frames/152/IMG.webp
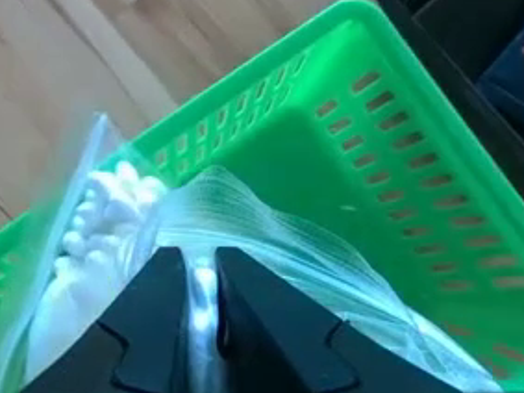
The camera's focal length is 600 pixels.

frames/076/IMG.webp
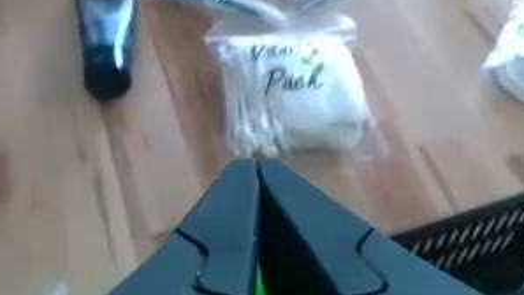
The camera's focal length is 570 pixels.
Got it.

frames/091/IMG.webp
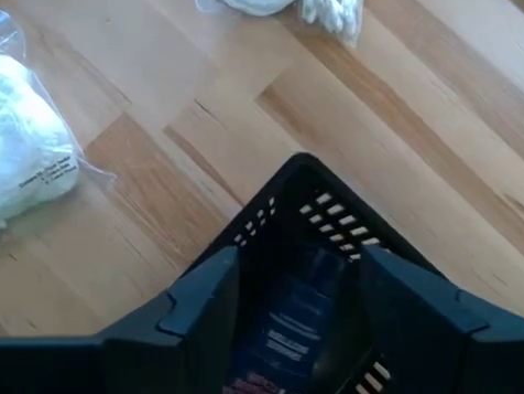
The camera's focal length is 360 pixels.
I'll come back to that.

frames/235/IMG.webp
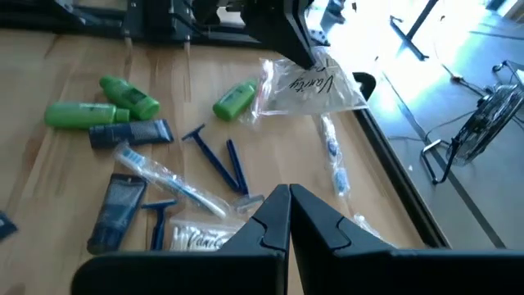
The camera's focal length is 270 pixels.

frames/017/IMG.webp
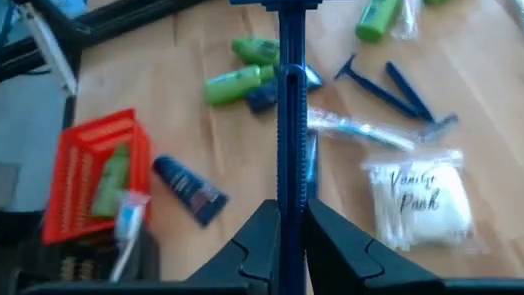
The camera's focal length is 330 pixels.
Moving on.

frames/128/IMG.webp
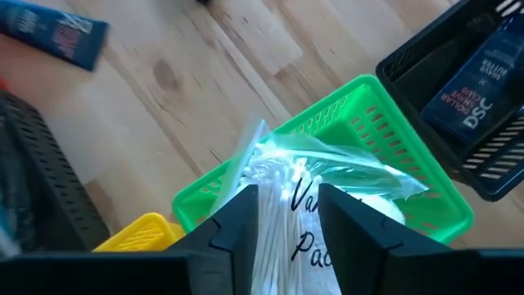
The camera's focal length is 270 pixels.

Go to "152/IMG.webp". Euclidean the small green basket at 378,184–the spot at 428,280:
0.036 m
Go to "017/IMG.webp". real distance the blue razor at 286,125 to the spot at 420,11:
0.428 m
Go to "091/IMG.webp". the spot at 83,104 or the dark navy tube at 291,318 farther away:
The spot at 83,104
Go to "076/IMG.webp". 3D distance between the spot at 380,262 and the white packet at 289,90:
0.271 m
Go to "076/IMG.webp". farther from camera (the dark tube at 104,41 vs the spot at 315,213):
The dark tube at 104,41
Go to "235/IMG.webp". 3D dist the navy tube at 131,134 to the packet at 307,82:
0.248 m
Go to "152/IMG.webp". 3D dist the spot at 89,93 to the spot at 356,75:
0.090 m
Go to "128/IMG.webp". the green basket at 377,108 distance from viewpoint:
0.176 m
